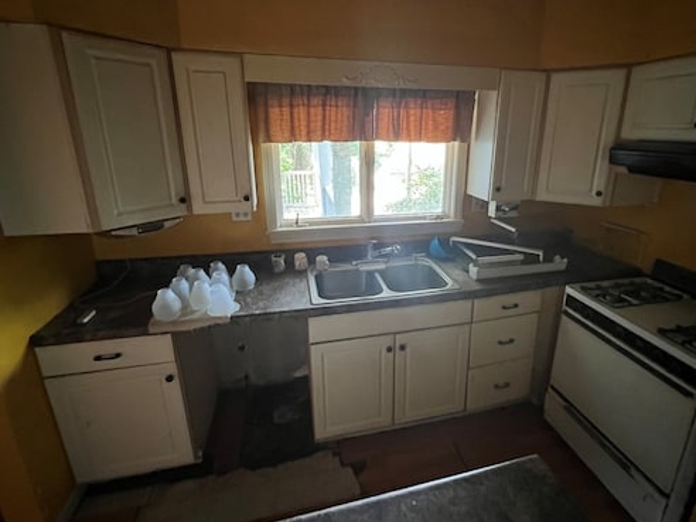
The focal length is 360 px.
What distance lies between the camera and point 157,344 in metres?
1.70

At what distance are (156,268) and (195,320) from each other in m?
0.64

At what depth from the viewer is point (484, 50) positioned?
175cm

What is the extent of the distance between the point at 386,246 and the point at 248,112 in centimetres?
109

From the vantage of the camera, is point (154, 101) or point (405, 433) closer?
point (154, 101)

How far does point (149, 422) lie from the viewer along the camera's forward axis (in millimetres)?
1825

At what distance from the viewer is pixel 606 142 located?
66.0 inches

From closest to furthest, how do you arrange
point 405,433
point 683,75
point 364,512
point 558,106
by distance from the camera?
point 364,512, point 683,75, point 558,106, point 405,433

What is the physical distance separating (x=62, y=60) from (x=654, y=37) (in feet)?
7.71

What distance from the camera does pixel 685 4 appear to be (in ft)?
4.23

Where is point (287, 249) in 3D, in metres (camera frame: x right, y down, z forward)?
(-0.34, -0.08, 2.24)

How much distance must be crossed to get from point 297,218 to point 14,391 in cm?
137

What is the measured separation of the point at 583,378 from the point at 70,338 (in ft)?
7.62

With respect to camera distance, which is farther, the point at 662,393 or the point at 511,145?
the point at 511,145

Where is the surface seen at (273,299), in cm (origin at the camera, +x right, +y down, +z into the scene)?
(-35, 18, 185)

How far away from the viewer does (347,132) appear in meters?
1.95

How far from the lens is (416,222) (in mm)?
2295

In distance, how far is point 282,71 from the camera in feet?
5.49

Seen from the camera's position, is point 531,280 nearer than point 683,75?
No

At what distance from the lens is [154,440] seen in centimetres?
187

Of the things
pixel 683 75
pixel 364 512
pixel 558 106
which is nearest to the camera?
pixel 364 512

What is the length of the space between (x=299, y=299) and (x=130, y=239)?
39.4 inches

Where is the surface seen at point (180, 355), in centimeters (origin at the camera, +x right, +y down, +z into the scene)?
(-75, 42, 180)
